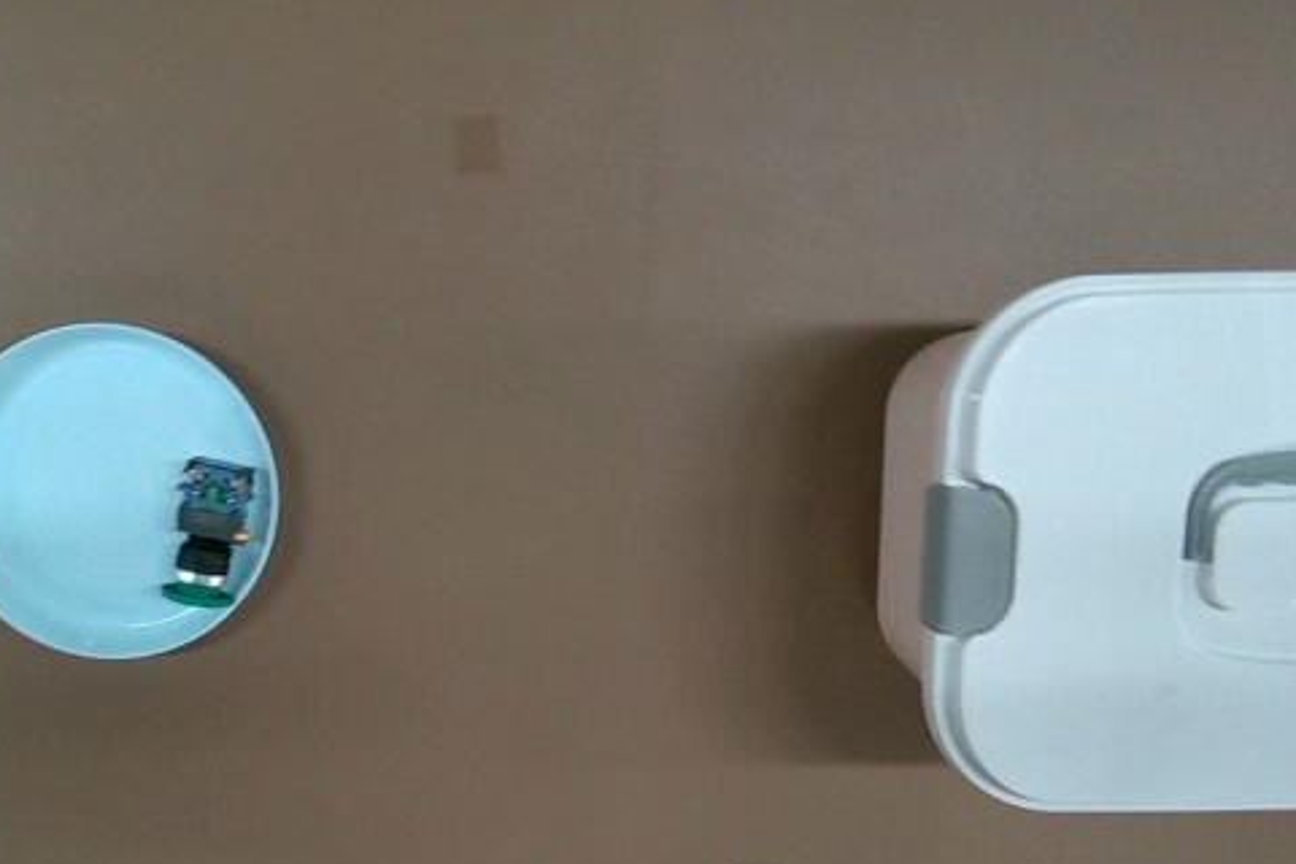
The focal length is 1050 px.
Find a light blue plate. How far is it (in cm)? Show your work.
Pixel: (74, 430)
Opposite edges: (106, 325), (106, 657)
Span in the image = 657 - 325 = 332 px
True span ≈ 18.3 cm
Distance = focal length * true span / span in the image = 1050 * 18.3 / 332 = 57.9 cm
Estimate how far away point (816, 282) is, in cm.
57.4
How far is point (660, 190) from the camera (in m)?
0.56
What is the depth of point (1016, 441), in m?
0.44
